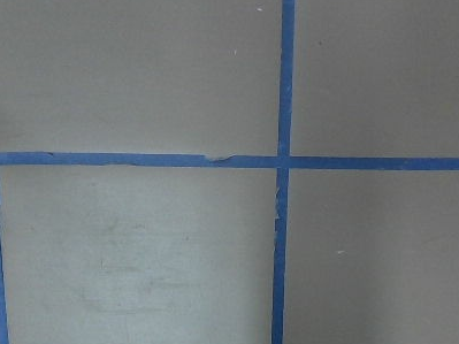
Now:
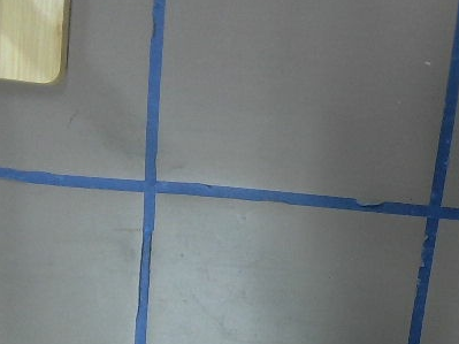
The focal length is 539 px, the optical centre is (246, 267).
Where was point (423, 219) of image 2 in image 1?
[274, 170]
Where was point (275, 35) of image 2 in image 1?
out of view
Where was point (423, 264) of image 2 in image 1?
[278, 216]
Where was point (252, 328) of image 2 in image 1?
[115, 297]
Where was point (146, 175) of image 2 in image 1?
out of view
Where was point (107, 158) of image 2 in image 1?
out of view
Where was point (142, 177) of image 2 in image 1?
out of view
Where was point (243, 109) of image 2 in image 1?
[76, 70]
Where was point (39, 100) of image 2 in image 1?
out of view
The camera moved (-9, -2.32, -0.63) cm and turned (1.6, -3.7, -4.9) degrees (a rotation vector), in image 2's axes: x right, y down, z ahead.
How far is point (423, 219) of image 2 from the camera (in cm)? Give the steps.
In image 1: (274, 170)
Lens distortion: small
Without the rotation = (274, 170) rotated by (-1.6, 3.7, 4.9) degrees = (316, 189)
Disparity in x = 316 - 423 = -107 px
Pixels from centre = 316 - 246 = 70 px
Depth = (focal length * move right - pixels from centre * move ahead) / disparity = (539 * (-9) - 70 * (-0.63)) / (-107) = (-4851 - (-44.1)) / (-107) = -4806.9 / (-107) = 44.9 cm
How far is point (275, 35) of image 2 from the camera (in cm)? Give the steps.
In image 1: out of view, so can't triangulate
Depth by eye ~ 42.6 cm
